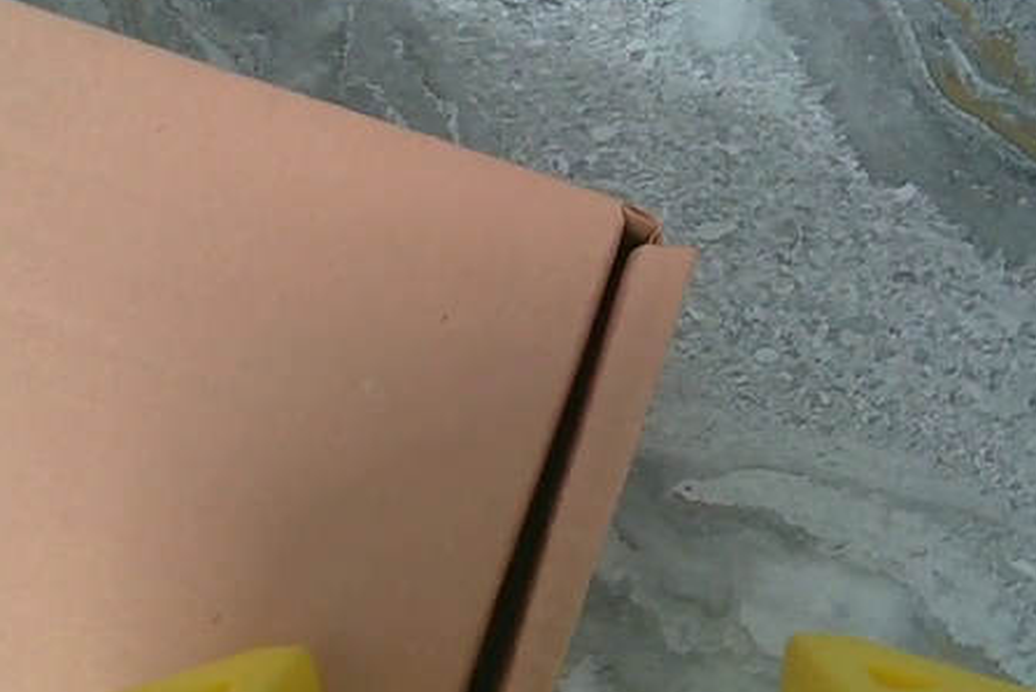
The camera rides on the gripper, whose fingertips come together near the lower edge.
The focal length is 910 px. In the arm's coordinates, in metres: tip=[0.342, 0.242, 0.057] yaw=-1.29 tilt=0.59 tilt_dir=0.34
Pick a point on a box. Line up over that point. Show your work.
Box: pixel (189, 362)
Where the gripper would land: (546, 683)
Error right in the picture ≈ -0.038 m
Error up in the picture ≈ 0.034 m
Picture right, in the arm's axes = (cos(yaw), sin(yaw)) = (cos(-1.29), sin(-1.29)) = (0.277, -0.961)
Picture up, in the arm's axes = (-sin(yaw), cos(yaw)) = (0.961, 0.277)
Move = error right * picture right + error up * picture up = -0.038 * (0.277, -0.961) + 0.034 * (0.961, 0.277) = (0.022, 0.046) m
New position = tip + move = (0.342, 0.242) + (0.022, 0.046) = (0.364, 0.288) m
Length of the move = sqrt(0.022^2 + 0.046^2) = 0.051 m
Already lined up (within 0.02 m)? 0.051 >= 0.02, so no
